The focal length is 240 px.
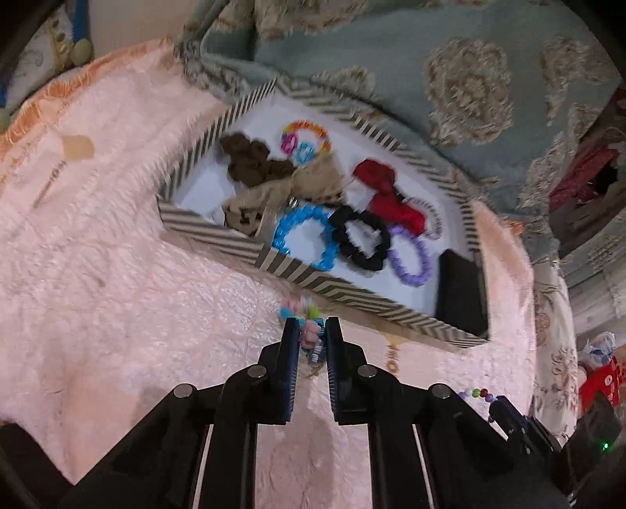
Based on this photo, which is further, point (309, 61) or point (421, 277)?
point (309, 61)

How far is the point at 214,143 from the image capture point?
0.177 metres

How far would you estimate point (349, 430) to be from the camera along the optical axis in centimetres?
14.2

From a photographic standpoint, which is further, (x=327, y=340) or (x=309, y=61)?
(x=309, y=61)

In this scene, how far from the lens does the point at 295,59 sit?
25.7 centimetres

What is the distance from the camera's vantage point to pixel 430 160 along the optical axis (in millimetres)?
336

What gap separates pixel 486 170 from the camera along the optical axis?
0.349 metres

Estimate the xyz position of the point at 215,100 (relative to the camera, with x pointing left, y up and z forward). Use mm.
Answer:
(123, 204, 234)

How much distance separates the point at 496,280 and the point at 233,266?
1.320 ft

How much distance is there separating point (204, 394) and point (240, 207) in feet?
0.367

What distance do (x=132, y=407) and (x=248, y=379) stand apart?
100 millimetres

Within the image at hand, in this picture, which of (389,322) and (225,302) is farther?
(389,322)

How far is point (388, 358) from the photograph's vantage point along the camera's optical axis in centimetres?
18.2

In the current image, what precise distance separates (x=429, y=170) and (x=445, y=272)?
0.153 meters

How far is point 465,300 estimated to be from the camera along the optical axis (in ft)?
0.664

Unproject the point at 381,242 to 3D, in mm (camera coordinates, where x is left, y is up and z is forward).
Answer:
(-63, 18, 215)

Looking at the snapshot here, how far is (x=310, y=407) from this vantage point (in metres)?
0.141
